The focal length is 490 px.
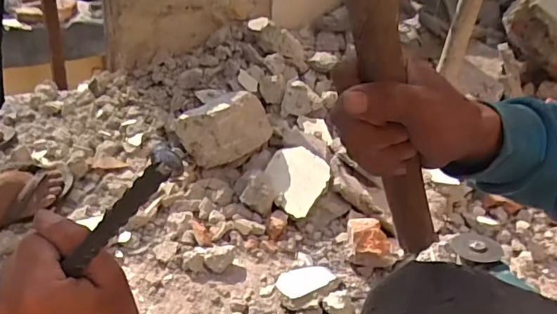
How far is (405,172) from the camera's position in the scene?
1.136 ft

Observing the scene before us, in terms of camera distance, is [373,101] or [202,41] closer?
[373,101]

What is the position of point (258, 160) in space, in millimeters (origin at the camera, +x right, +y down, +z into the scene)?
(-44, 7, 1092)

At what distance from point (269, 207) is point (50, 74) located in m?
1.369

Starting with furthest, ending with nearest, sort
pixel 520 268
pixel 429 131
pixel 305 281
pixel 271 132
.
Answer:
pixel 271 132 → pixel 520 268 → pixel 305 281 → pixel 429 131

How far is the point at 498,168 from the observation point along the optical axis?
0.367m

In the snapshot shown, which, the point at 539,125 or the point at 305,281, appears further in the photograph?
the point at 305,281

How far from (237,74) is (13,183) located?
1.862 feet

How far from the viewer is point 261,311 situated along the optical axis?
79.8 cm

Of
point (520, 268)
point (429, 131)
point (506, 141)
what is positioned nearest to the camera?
point (429, 131)

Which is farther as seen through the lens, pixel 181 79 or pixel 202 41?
pixel 202 41

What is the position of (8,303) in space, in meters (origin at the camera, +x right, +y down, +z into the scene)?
(-0.150, 0.081, 0.274)

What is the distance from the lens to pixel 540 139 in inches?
14.44

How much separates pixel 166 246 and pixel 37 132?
0.474 meters

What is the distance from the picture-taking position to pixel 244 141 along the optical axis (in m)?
1.054

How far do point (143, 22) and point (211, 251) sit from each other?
70.5 centimetres

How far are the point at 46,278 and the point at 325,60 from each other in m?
1.108

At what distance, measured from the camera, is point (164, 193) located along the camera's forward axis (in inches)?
38.61

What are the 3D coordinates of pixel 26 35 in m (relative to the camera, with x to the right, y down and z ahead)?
(-1.037, -0.499, 2.024)

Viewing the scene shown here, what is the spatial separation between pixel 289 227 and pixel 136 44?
685 mm

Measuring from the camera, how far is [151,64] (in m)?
1.276

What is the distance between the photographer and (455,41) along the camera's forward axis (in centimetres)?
101.1

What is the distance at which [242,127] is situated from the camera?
103.6 cm
